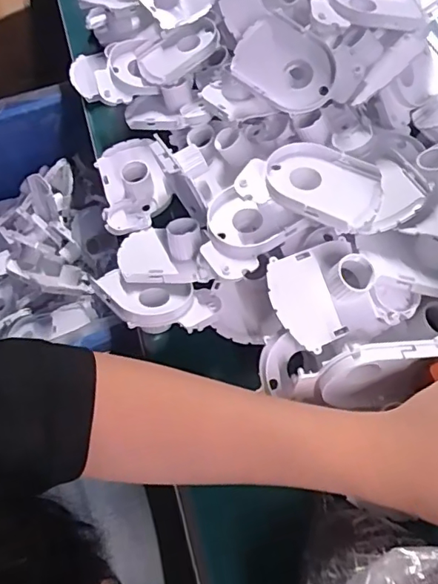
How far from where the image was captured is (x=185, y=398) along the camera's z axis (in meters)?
0.321

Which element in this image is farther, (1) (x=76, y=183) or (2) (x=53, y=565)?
(1) (x=76, y=183)

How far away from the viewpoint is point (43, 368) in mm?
306

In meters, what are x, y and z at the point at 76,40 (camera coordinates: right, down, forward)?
(-0.176, -0.310, 0.583)

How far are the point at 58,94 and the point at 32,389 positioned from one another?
0.562m

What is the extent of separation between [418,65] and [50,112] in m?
0.542

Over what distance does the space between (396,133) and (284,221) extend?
0.143 metres

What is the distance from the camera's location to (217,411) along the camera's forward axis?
12.56 inches

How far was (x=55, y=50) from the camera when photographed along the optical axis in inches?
42.72

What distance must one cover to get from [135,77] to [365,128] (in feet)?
0.784

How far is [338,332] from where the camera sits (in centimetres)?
34.6

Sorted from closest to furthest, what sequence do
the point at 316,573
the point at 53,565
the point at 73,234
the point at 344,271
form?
the point at 53,565 → the point at 316,573 → the point at 344,271 → the point at 73,234

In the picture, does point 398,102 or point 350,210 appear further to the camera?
point 398,102

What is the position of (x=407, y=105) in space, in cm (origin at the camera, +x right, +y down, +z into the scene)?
(16.6, -16.4, 41.9)

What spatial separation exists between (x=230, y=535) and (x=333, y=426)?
114 mm

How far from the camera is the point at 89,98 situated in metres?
0.520

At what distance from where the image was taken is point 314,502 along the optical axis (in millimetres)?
350

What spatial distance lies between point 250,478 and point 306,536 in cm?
6.6

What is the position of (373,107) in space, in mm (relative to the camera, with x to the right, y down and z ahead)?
(134, -161, 414)

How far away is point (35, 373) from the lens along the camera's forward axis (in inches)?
11.88

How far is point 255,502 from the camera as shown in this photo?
1.190ft

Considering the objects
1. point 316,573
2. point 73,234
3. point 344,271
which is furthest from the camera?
point 73,234

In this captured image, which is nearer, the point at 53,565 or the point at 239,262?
the point at 53,565
